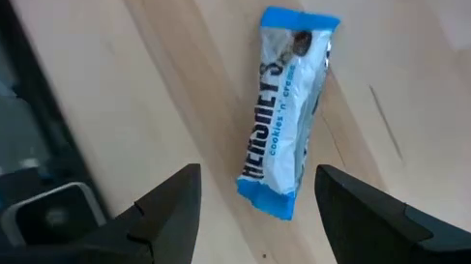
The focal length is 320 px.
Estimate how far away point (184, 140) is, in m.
0.161
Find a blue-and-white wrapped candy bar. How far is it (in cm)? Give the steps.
Pixel: (284, 112)
Endpoints: (255, 207), (302, 11)
Apparent size = sqrt((302 - 255)**2 + (207 - 11)**2) = 202 px
True size ~ 8.8 cm
Distance = focal length * true size / apparent size = 320 * 8.8 / 202 = 13.9 cm
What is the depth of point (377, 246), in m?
0.070
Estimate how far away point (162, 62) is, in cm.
15.9
